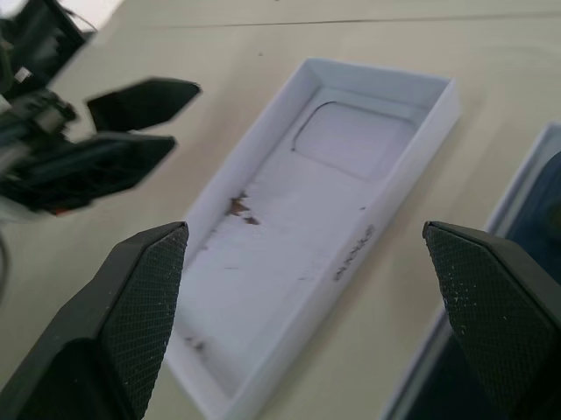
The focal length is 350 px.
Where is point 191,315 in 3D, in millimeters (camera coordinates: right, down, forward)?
(-50, 63, 204)

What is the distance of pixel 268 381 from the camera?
0.157 meters

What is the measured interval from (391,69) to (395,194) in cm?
7.0

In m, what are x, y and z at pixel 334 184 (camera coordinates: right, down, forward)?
(0.033, -0.014, 0.195)

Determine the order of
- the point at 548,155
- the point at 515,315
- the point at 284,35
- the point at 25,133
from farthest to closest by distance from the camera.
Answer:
the point at 284,35 → the point at 25,133 → the point at 548,155 → the point at 515,315

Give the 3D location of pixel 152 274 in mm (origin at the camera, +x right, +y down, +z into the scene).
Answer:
(-27, 14, 75)

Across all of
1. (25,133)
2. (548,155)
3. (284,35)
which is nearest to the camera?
(548,155)

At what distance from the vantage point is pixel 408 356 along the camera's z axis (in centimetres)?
13.5

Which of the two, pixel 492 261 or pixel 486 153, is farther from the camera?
pixel 486 153

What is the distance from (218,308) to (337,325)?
7.2 cm

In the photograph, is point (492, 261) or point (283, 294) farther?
point (283, 294)

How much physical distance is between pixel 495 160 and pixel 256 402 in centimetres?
15.4

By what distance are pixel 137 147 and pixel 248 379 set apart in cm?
11.7

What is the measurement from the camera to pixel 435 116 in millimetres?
161

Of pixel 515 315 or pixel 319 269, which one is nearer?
pixel 515 315

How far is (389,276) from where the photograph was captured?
0.510ft

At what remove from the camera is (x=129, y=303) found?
0.064m

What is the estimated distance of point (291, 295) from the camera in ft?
0.579

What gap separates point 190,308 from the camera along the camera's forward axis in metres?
0.207

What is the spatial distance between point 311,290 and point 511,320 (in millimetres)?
95

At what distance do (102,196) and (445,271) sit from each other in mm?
162

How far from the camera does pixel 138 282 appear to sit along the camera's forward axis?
0.225 feet

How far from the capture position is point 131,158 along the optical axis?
166 millimetres
